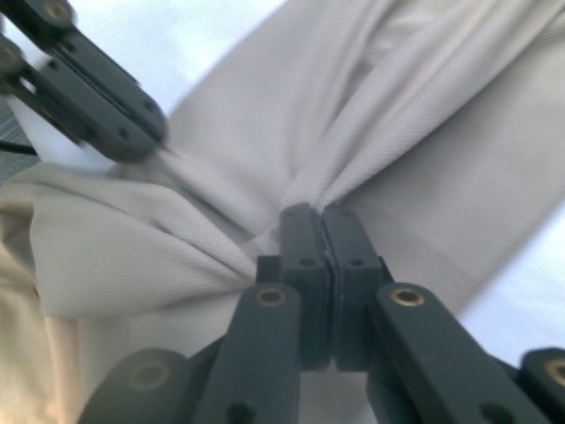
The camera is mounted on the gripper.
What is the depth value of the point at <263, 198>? around 11.8 centimetres
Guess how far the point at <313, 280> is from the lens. around 7.5 centimetres
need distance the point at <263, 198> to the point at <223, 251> around 2.3 centimetres
